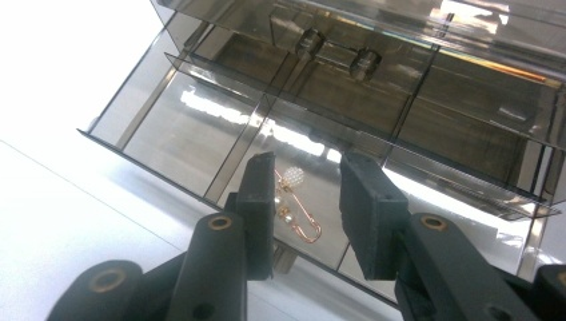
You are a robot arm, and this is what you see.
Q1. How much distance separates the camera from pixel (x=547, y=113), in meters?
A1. 0.105 meters

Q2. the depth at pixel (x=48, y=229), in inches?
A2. 7.7 inches

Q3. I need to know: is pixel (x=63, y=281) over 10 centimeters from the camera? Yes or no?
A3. yes

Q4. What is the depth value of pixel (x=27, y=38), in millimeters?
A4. 271 millimeters

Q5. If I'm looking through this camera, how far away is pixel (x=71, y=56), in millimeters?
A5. 257 millimeters

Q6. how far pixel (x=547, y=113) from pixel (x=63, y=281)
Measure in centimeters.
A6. 26.2 centimeters

